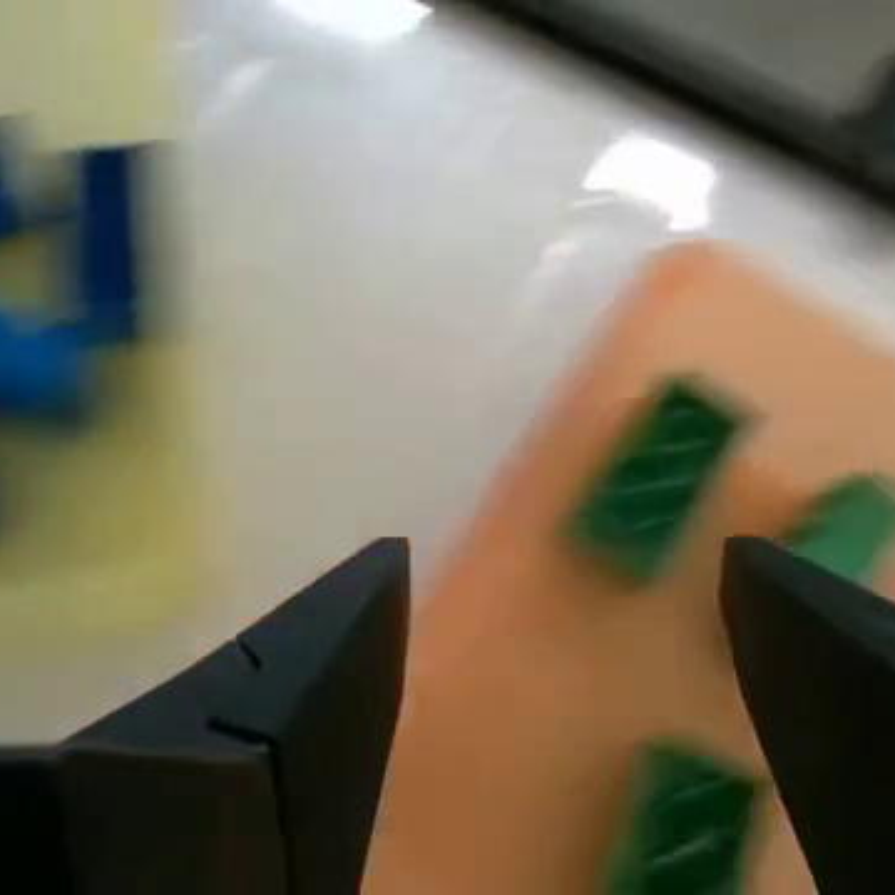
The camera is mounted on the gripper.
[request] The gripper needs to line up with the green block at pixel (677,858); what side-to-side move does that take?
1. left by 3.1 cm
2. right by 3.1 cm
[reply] 2.
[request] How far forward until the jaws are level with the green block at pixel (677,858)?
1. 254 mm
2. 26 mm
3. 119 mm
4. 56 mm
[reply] 4.
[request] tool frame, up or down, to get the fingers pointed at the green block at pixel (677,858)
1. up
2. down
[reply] 2.
